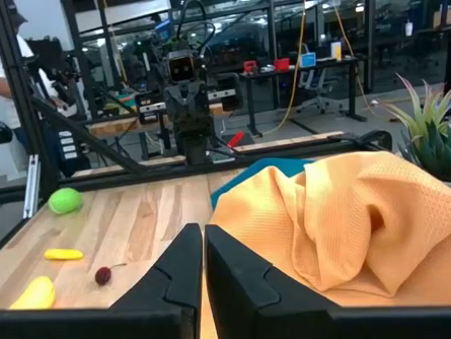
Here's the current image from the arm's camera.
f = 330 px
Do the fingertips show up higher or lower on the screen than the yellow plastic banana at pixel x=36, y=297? higher
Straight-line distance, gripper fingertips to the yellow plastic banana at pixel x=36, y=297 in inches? 13.6in
